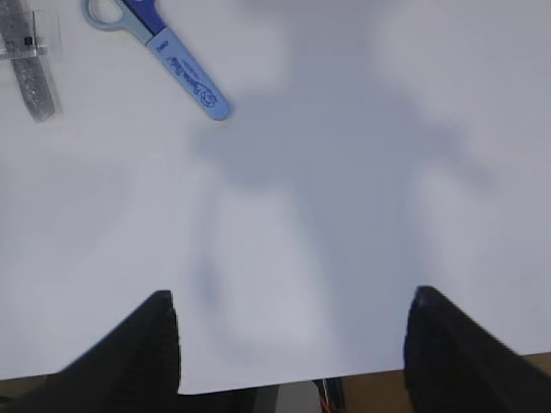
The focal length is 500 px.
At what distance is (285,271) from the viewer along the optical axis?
0.325 meters

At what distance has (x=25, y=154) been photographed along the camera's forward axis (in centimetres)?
34.2

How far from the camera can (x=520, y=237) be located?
310 mm

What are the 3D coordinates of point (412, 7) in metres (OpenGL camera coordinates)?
(0.087, 0.126, -0.313)

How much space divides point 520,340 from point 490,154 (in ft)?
0.388

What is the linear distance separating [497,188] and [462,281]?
62 mm

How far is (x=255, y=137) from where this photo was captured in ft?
1.067

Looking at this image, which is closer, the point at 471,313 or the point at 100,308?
the point at 471,313

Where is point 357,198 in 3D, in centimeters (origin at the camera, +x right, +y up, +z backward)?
(5.3, 0.5, -31.9)

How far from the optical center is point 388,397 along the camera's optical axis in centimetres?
108.4

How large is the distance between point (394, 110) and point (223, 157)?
11.4 cm

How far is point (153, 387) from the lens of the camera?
0.101 m

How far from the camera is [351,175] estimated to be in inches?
12.58

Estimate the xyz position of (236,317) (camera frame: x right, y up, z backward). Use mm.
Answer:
(-25, -73, -329)

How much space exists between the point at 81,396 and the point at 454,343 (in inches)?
2.47

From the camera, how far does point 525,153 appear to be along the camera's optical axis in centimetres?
30.8

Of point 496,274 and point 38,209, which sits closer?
point 496,274

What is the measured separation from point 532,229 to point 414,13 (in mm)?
155

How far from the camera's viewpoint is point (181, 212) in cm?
33.1

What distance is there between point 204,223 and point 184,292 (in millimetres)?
47
